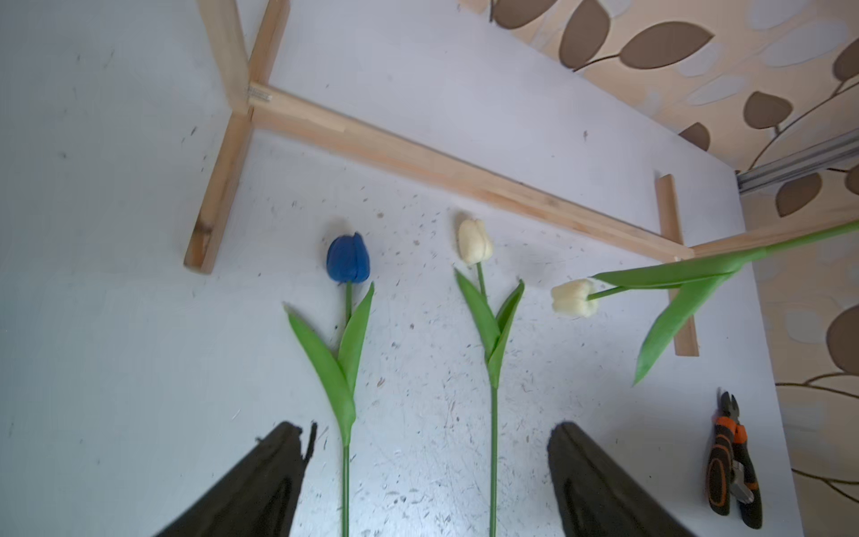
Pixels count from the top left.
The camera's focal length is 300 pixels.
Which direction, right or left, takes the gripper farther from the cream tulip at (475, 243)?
Left
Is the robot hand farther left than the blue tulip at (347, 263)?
No
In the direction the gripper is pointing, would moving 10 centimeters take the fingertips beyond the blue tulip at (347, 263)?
No
